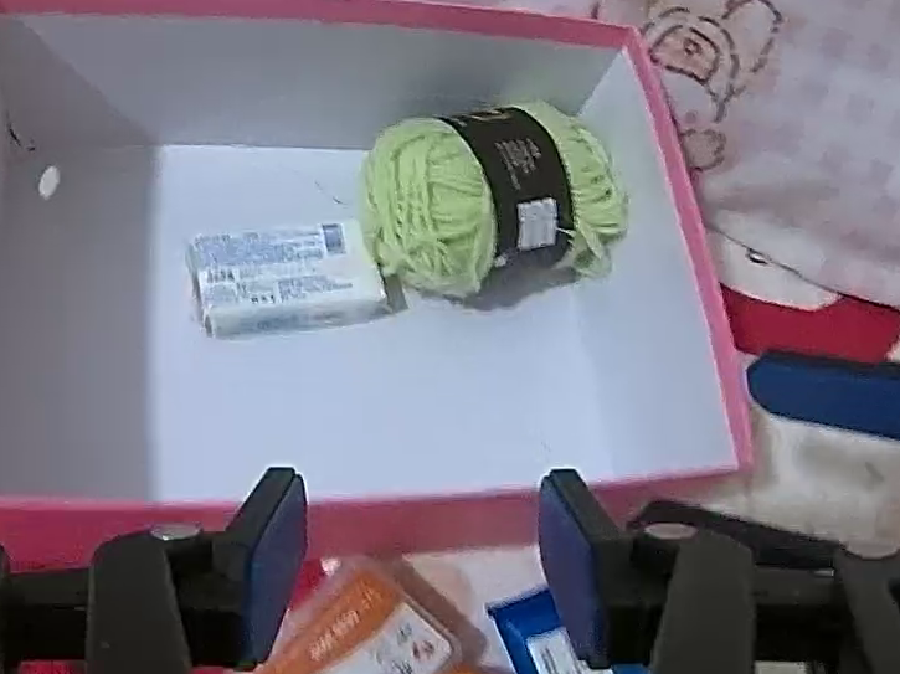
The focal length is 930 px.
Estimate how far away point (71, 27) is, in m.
0.346
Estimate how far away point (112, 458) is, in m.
0.357
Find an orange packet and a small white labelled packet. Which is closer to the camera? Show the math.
Orange packet: at (364, 657), depth ≈ 32.0 cm
Small white labelled packet: at (283, 278), depth ≈ 38.8 cm
Comparison: 32.0 < 38.8
Answer: orange packet
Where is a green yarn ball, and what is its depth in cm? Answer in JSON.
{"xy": [477, 206], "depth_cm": 37.2}
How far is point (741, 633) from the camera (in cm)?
7.6
